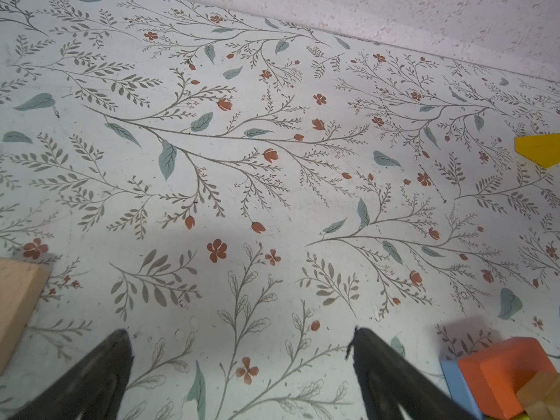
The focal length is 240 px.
The tower at (503,378) and the surface at (216,198) sit about 0.229m from each other.
Relative to the camera, the surface at (106,196) sits at a depth of 0.171m.
The camera is separated from the tower at (503,378) by 0.179m.
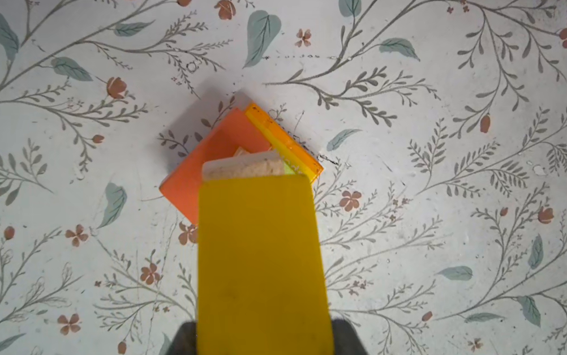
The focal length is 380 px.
The surface at (434,333) and the smooth yellow block at (259,255) sit about 0.245m from each other.
Relative to the camera, the smooth yellow block at (259,255) sits at a depth of 0.092m.
The camera is separated from the surface at (19,145) by 0.216m.
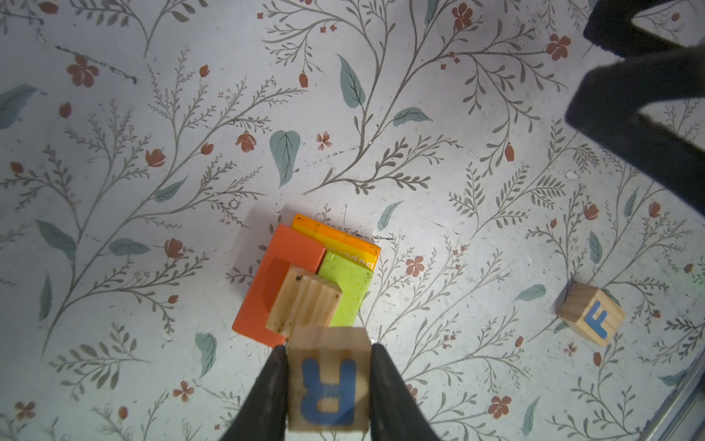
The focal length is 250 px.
The tan block at (305,307) and the wood block tower at (308,278) sit about 0.014m from each other.
Relative to the camera, the wood block tower at (308,278) sits at a depth of 0.124m.
The camera is separated from the surface at (307,393) by 0.085m.
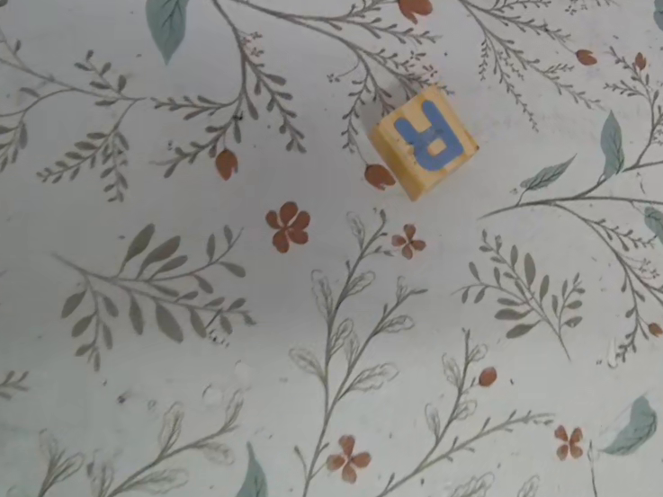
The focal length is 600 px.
The surface at (540,408) and the surface at (401,492) sit about 0.059m from each other.
Relative to the camera, the surface at (401,492) sits at a depth of 0.214m.
The camera is separated from the surface at (654,430) by 0.228m.
